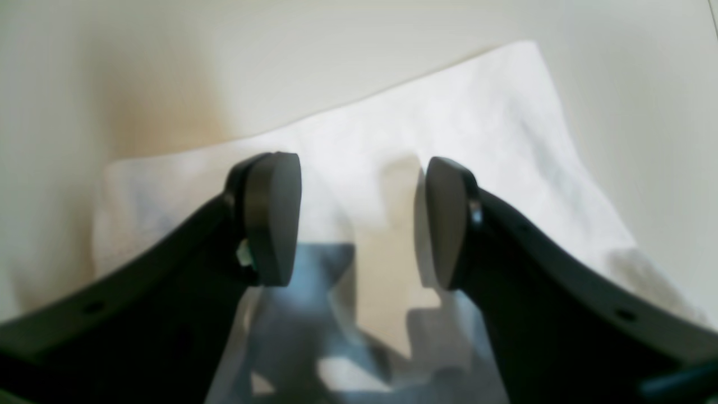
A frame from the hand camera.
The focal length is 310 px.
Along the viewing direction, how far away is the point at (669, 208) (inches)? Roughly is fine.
5 in

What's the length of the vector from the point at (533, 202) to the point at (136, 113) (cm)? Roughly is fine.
17 cm

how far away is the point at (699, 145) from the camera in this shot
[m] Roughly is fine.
0.14 m

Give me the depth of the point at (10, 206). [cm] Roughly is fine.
12 cm

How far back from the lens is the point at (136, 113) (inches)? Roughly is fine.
5 in

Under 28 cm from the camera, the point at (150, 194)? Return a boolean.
true

